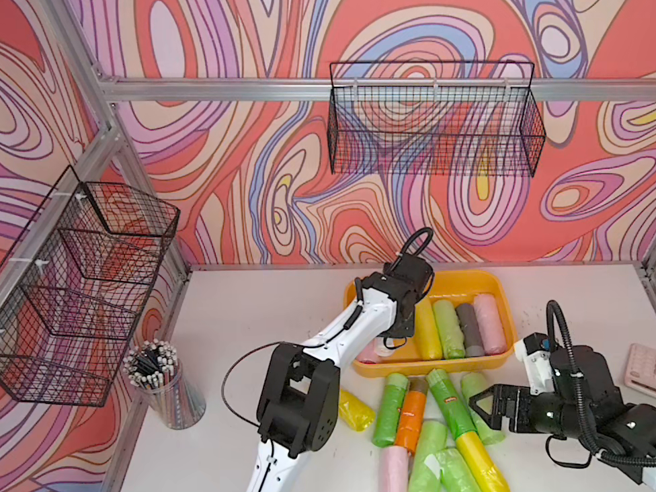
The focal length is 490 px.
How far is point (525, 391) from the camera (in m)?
0.70
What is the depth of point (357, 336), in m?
0.68
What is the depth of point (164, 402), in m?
0.88
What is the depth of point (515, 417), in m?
0.69
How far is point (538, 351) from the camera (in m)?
0.71
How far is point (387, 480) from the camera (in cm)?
84.8
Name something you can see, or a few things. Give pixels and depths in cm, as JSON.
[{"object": "dark grey trash bag roll", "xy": [472, 339], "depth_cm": 104.1}, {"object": "green roll beside orange", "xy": [392, 404], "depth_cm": 94.8}, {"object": "orange trash bag roll", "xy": [407, 435], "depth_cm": 91.8}, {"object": "pink trash bag roll", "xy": [394, 462], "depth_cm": 86.8}, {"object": "pencil holder cup with pencils", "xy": [152, 366], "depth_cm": 87.2}]
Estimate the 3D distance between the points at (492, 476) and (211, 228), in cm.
83.6
